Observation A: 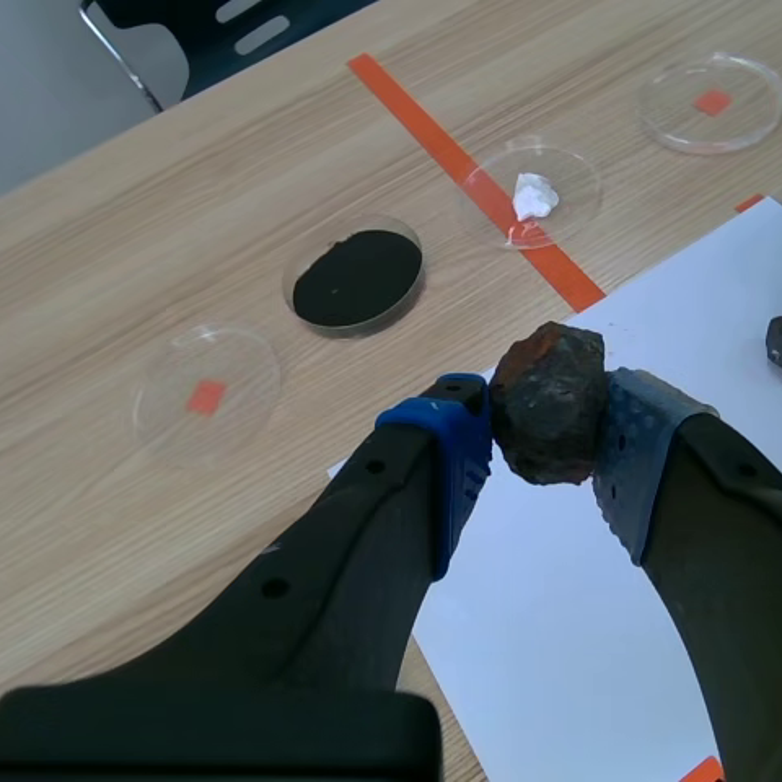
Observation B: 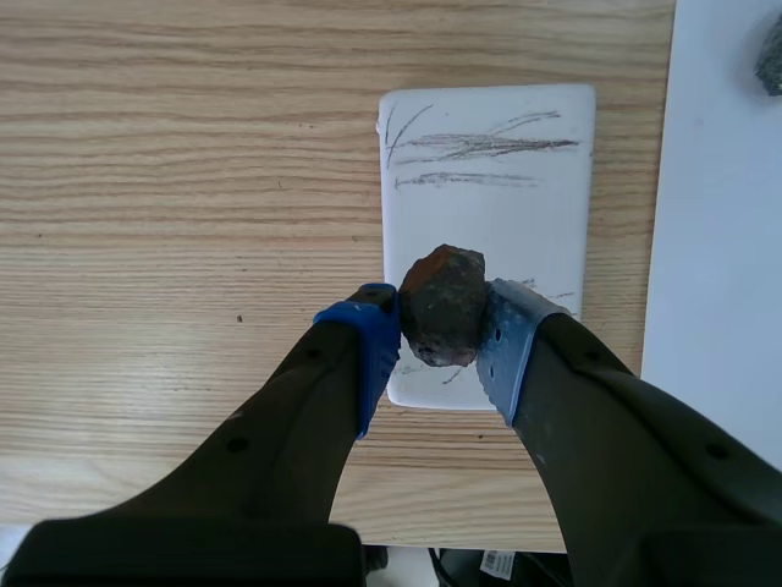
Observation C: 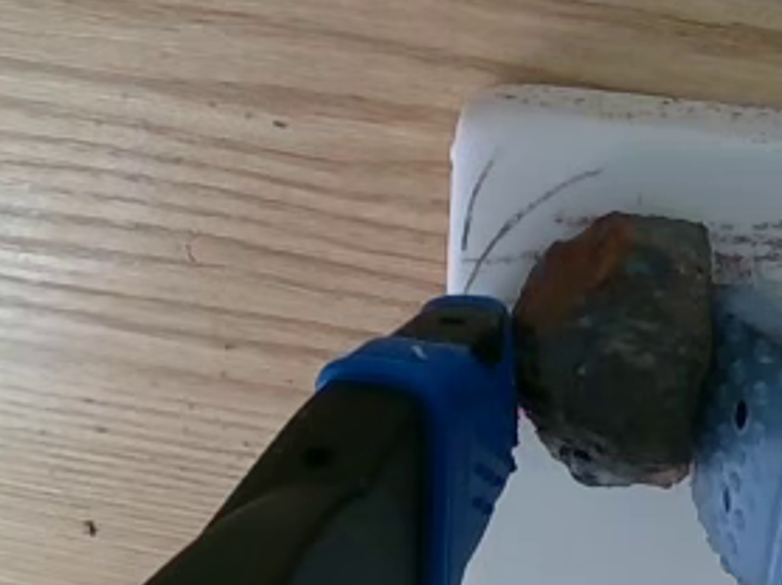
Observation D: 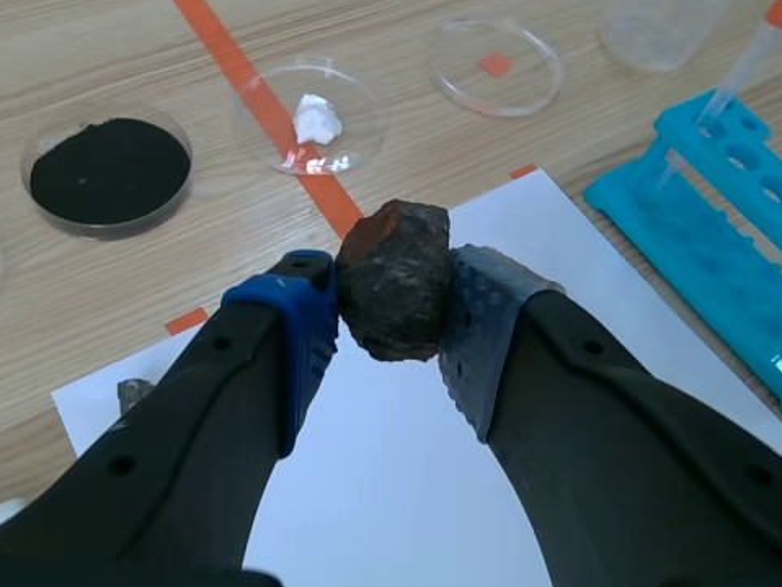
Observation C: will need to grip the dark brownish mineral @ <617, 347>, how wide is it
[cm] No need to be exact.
2 centimetres.
